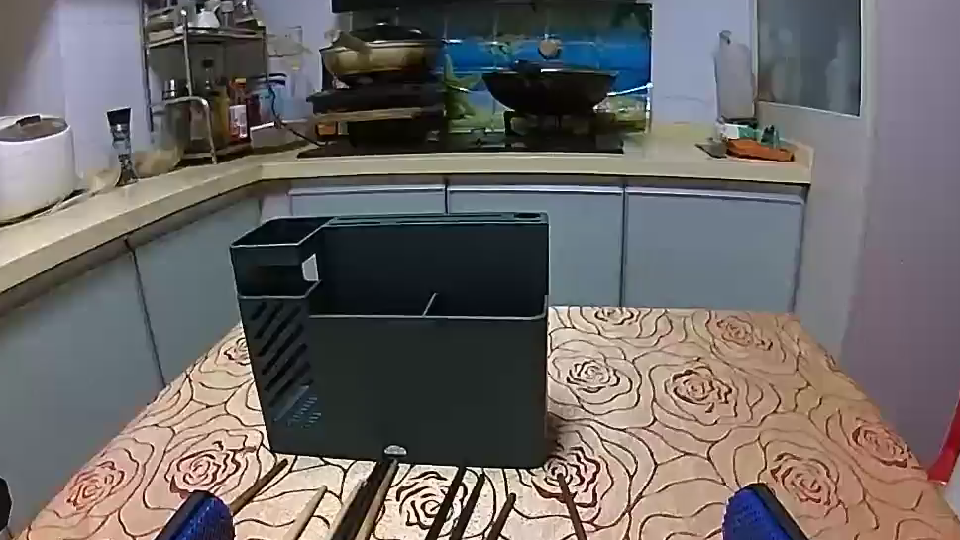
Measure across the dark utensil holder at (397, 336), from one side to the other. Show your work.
True span ≈ 16.7 cm
Opposite edges: (390, 216), (390, 455)
Span in pixels = 455 - 216 = 239 px
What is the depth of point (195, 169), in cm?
133.9
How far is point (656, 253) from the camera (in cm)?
120.6
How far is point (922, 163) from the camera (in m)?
0.78
